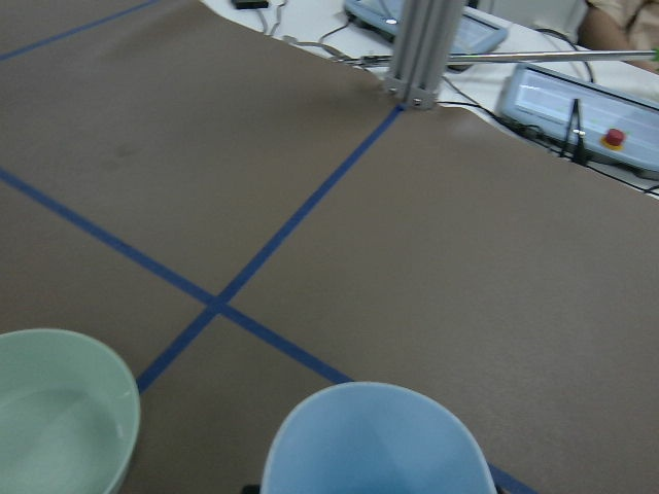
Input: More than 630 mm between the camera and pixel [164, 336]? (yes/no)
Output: No.
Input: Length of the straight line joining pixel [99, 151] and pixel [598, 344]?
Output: 472 mm.
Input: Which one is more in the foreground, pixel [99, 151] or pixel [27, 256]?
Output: Pixel [27, 256].
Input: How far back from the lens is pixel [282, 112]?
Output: 535 mm.
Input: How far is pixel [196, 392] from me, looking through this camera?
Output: 307 mm.
